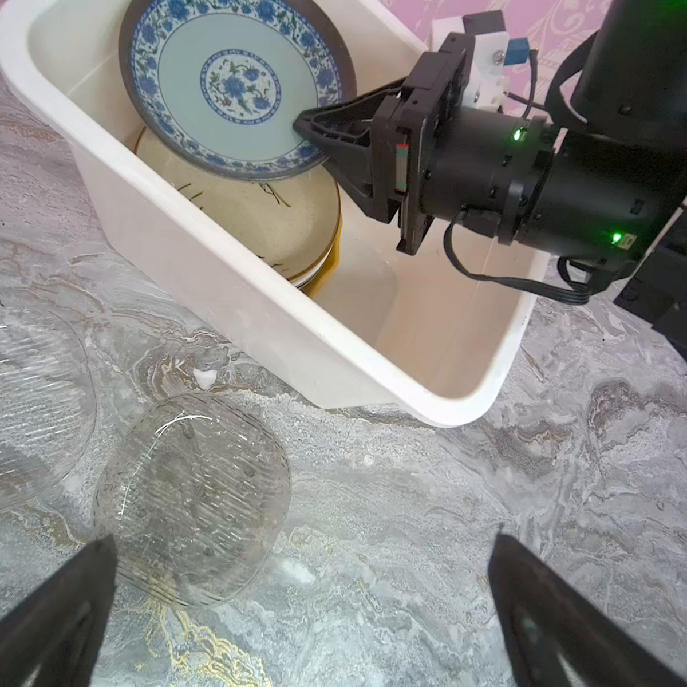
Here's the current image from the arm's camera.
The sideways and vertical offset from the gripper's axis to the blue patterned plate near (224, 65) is 4.8 cm to the left and 12.4 cm up.
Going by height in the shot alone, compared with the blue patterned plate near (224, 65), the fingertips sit lower.
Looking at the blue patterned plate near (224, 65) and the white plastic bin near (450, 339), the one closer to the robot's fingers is the white plastic bin.
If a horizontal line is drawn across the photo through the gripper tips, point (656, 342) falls above it.
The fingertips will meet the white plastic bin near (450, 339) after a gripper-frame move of 11.5 cm to the right, 4.5 cm down and 19.8 cm forward.
